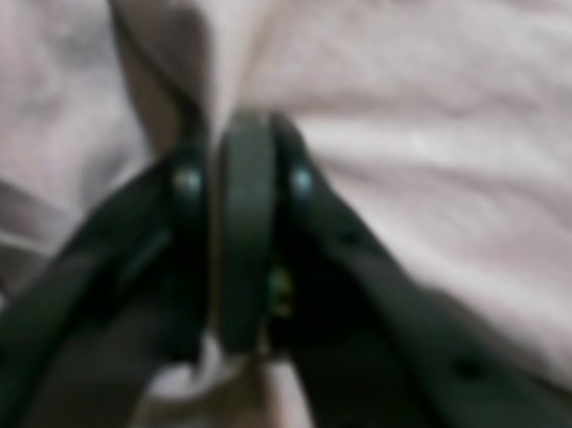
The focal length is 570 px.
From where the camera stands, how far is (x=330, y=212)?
0.311 feet

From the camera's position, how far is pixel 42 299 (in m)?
0.071

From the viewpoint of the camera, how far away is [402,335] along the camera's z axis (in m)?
0.070

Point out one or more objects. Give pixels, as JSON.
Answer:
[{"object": "t-shirt", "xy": [487, 169]}]

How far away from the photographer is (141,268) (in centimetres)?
8.2

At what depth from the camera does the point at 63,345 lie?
0.209 ft

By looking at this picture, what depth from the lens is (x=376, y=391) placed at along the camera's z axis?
0.074 meters

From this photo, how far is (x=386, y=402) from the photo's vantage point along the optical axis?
0.072 m

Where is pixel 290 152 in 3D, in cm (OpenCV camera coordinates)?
(0.0, -1.1, 10.1)

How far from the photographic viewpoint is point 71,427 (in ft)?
0.221
